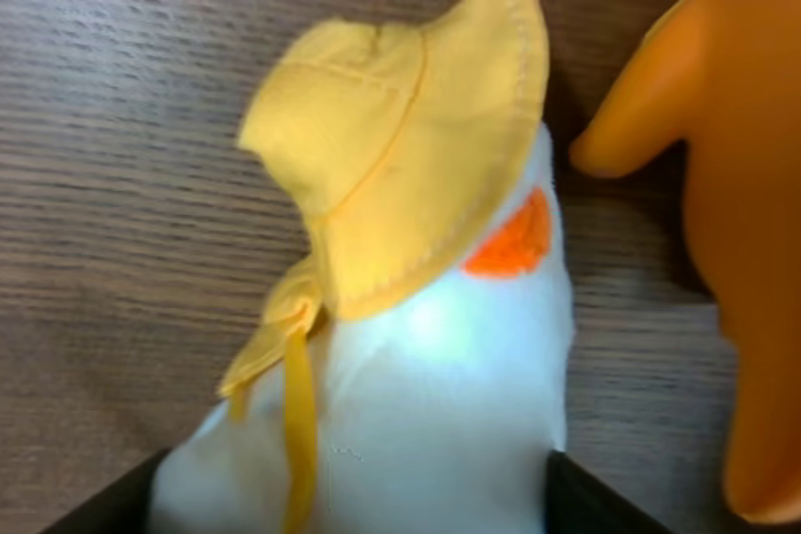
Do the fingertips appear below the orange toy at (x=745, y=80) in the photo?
Yes.
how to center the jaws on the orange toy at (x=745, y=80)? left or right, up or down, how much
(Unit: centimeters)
Approximately 6.2 centimeters right and 6.6 centimeters up.
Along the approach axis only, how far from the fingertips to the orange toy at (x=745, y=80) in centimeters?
The orange toy at (x=745, y=80): 1.9 centimeters.
